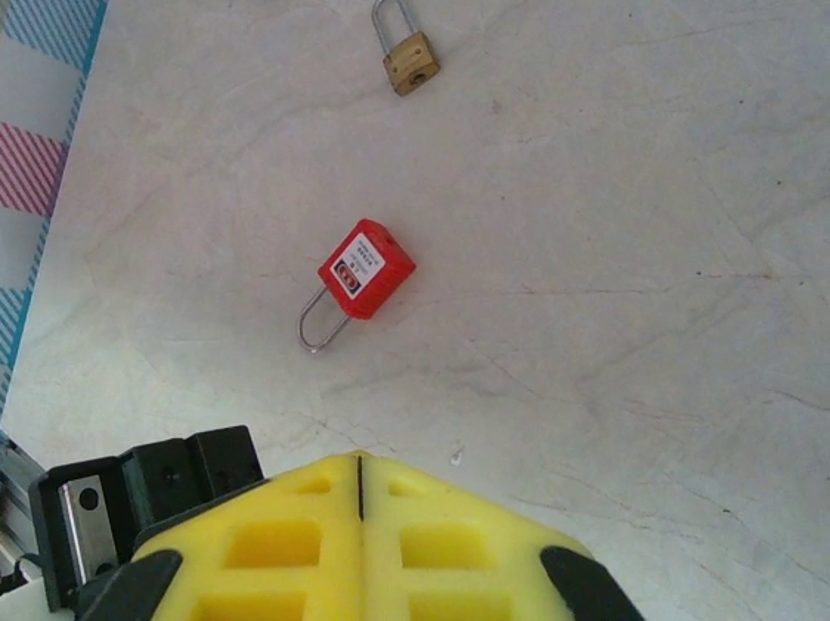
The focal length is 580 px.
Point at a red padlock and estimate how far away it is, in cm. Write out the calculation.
Position in the image: (368, 266)
Edges: (320, 265), (372, 314)
Size in the image = sqrt((372 - 320)^2 + (314 - 265)^2) = 71 px
Physical size: about 4.2 cm
Distance = focal length * physical size / size in the image = 580 * 4.2 / 71 = 34.3 cm
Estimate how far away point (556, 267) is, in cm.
28.2
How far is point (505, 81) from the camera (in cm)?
31.6
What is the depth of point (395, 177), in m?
0.350
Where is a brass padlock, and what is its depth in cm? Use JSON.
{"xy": [411, 64], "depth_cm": 34.2}
